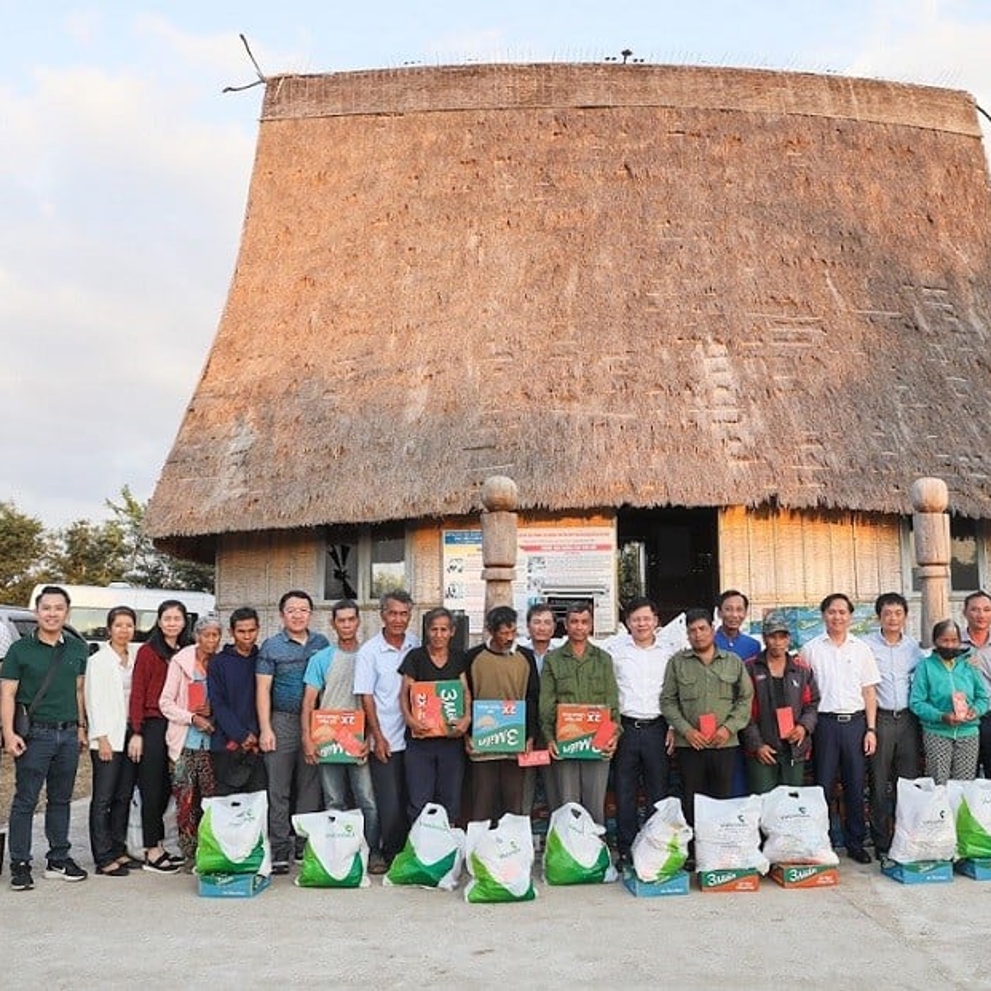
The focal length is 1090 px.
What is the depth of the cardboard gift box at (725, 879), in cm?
541.4
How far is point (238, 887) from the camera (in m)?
5.42
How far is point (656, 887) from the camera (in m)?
5.38
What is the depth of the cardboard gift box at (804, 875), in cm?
549.2
